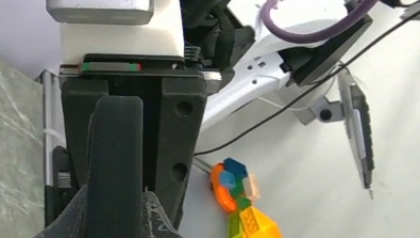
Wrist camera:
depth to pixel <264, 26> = 42.5 cm
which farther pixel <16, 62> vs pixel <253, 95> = pixel <16, 62>
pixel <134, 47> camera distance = 21.0 cm
